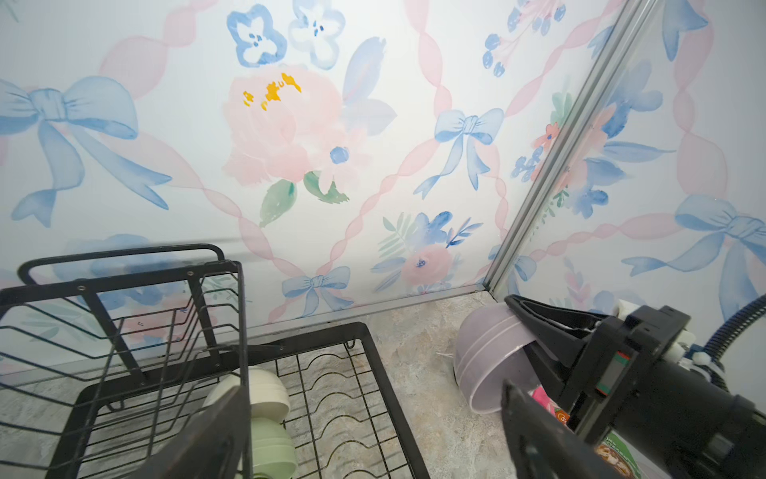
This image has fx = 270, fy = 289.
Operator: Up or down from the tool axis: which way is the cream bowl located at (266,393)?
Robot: down
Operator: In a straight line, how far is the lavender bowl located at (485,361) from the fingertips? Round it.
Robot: 17 cm
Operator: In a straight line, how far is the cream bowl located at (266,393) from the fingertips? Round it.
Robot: 32 cm
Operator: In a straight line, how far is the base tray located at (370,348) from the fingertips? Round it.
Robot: 42 cm
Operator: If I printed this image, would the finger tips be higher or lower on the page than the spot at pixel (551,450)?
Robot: higher
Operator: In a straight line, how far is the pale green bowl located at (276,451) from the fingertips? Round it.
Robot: 30 cm
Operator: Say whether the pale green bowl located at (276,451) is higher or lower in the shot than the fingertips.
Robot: lower
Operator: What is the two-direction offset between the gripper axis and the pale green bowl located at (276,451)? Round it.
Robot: 12 cm left and 25 cm down
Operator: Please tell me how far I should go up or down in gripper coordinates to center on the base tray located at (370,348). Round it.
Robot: 30 cm down
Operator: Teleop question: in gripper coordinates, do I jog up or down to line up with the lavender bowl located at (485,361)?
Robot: down
